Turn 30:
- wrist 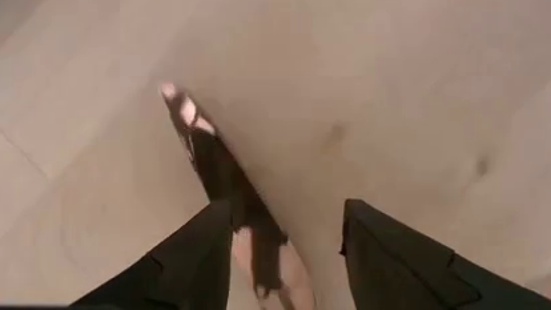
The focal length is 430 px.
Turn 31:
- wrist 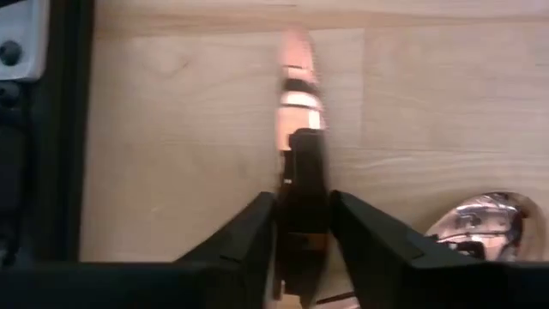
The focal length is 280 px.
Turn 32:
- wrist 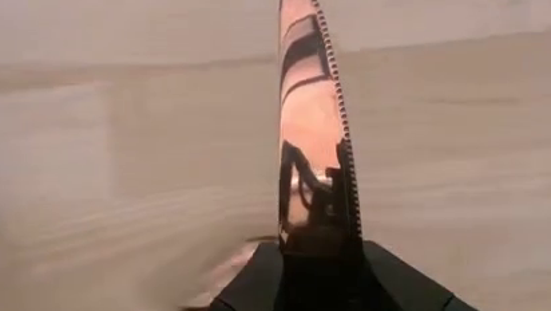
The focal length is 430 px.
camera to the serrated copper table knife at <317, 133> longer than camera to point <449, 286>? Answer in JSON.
{"estimate": false}
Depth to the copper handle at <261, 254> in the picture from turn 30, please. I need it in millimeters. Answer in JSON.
{"estimate_mm": 151}
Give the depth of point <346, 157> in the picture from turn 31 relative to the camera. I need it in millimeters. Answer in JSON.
{"estimate_mm": 90}
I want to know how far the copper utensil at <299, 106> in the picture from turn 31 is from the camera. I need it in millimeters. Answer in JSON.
{"estimate_mm": 91}
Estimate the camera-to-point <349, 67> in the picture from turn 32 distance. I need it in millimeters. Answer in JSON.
{"estimate_mm": 173}
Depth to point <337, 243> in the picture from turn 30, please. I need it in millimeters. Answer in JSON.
{"estimate_mm": 153}
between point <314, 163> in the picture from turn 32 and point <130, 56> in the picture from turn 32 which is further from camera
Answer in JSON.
{"estimate": "point <130, 56> in the picture from turn 32"}
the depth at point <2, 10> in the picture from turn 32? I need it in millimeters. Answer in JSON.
{"estimate_mm": 177}
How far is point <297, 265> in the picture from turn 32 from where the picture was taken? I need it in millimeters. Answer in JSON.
{"estimate_mm": 91}
